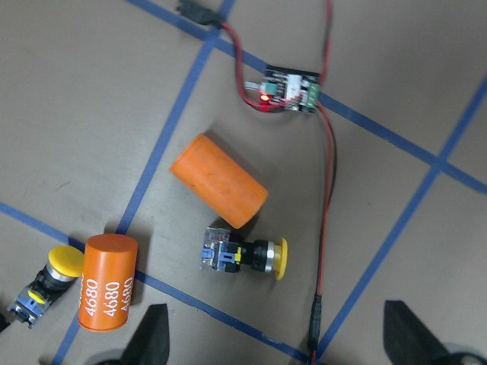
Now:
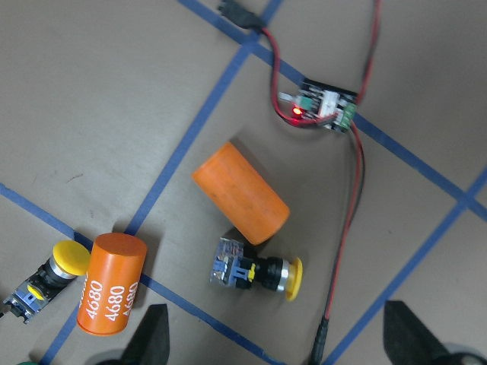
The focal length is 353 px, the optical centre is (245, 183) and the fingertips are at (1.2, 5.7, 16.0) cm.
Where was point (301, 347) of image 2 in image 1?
[298, 325]
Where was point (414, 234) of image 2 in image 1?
[393, 203]
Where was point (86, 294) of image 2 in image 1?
[83, 293]
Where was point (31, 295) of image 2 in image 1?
[33, 300]
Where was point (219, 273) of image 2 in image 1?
[208, 260]
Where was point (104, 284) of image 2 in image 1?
[99, 281]
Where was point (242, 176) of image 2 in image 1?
[216, 163]
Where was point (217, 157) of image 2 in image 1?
[190, 148]
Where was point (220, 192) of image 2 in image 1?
[197, 181]
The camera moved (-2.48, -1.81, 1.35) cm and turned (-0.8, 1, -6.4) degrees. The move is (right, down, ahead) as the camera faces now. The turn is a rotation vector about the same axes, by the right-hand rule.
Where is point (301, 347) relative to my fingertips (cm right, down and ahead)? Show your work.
Same point in image 1: (298, 325)
Lens distortion: small
With the camera's turn undone = (298, 325) rotated by (0.8, -1, 6.4) degrees = (276, 324)
Parallax in x = 276 − 301 = -25 px
Pixels from centre = 276 − 245 = 31 px
Depth = (focal length × move right − pixels from centre × move ahead) / parallax = (353 × (-2.48) − 31 × 1.35) / (-25) = (-875.44 − 41.85) / (-25) = -917.29 / (-25) = 36.7 cm
Right of the camera = (x − centre x) × depth / focal length = (301 − 245) × 36.7 / 353 = 5.8 cm
Down from the camera = (y − centre y) × depth / focal length = (347 − 183) × 36.7 / 353 = 17.1 cm
From the fingertips = (right, down, depth) − fingertips = (5.8, 17.1, 36.7) − (1.2, 5.7, 16.0) = (4.6, 11.4, 20.7) cm
Between the fingers? no
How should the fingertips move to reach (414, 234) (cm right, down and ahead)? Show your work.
Same point in image 1: (393, 203)
Lens distortion: small
With the camera's turn undone = (393, 203) rotated by (0.8, -1, 6.4) degrees = (383, 214)
Parallax in x = 383 − 414 = -31 px
Pixels from centre = 383 − 245 = 138 px
Depth = (focal length × move right − pixels from centre × move ahead) / parallax = (353 × (-2.48) − 138 × 1.35) / (-31) = (-875.44 − 186.3) / (-31) = -1061.74 / (-31) = 34.2 cm
Right of the camera = (x − centre x) × depth / focal length = (414 − 245) × 34.2 / 353 = 16.4 cm
Down from the camera = (y − centre y) × depth / focal length = (234 − 183) × 34.2 / 353 = 4.9 cm
From the fingertips = (right, down, depth) − fingertips = (16.4, 4.9, 34.2) − (1.2, 5.7, 16.0) = (15.2, -0.8, 18.2) cm
Between the fingers? no
